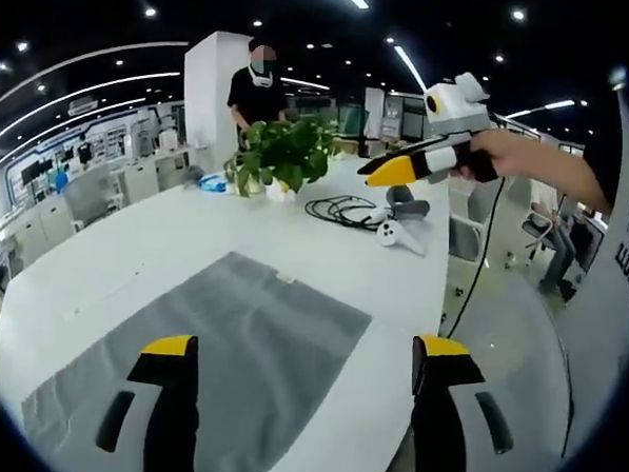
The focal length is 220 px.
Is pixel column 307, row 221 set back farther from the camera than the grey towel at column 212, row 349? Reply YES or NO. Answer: YES
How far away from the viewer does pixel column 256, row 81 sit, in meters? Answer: 1.369 m
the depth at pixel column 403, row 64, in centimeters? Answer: 359.4 cm
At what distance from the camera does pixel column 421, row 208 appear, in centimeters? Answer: 60.9 cm
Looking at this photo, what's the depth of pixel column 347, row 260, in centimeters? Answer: 48.4 cm
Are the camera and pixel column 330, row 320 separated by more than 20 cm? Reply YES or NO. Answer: YES
